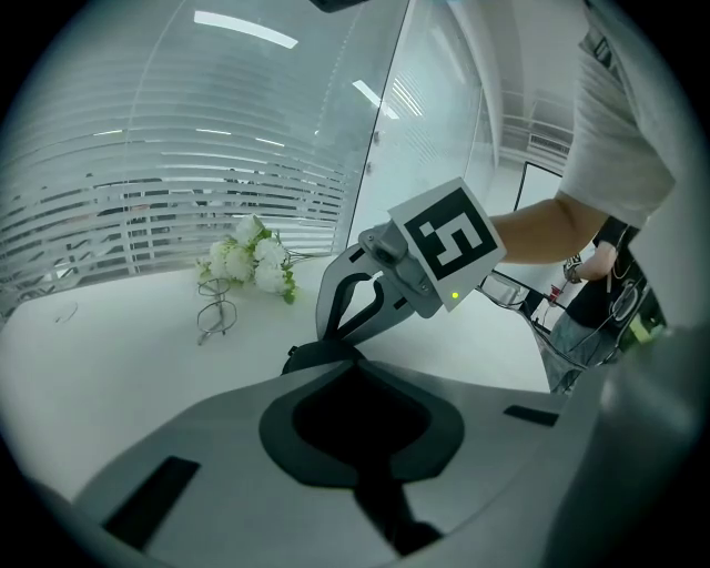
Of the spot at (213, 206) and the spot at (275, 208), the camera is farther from the spot at (275, 208).
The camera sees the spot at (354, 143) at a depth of 368 millimetres.
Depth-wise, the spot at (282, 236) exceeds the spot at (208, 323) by 209 millimetres.
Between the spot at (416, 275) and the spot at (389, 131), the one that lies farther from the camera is the spot at (389, 131).
